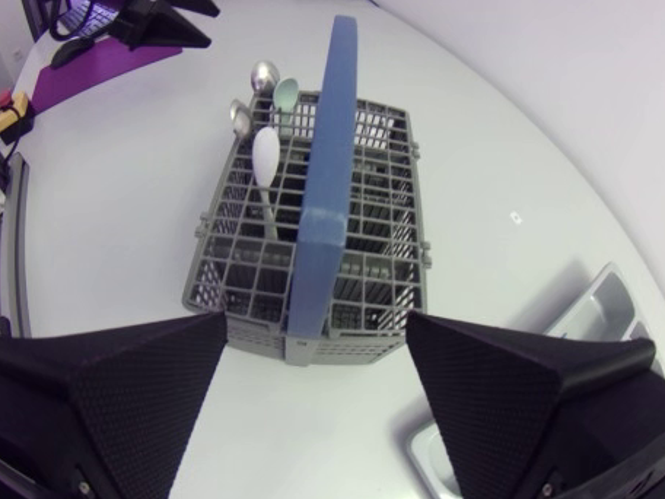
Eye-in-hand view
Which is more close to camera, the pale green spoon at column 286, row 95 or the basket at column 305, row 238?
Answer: basket
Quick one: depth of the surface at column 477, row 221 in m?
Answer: 0.398
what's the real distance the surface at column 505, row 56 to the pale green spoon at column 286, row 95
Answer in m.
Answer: 0.549
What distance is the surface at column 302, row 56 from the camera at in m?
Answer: 0.538
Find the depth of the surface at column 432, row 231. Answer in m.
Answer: 0.380
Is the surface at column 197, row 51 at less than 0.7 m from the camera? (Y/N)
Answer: Y
